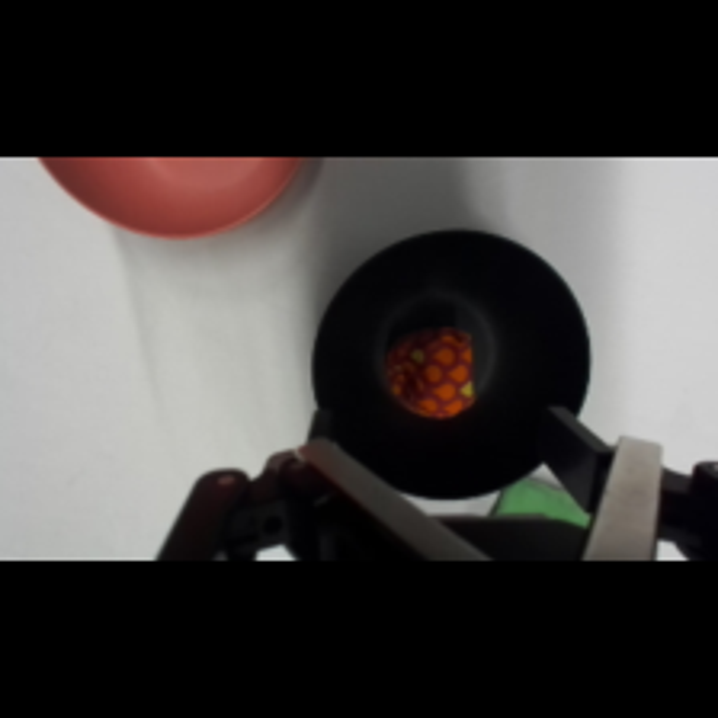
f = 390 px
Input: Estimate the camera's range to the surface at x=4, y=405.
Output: about 0.309 meters
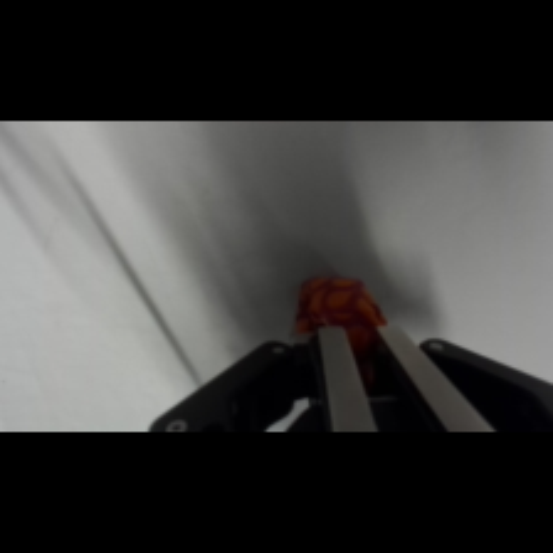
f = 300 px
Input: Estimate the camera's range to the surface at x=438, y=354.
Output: about 0.102 meters
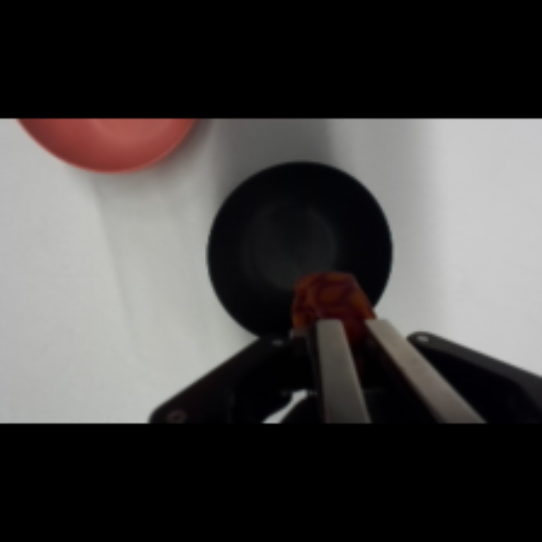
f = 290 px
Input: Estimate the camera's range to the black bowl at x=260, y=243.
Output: about 0.328 meters
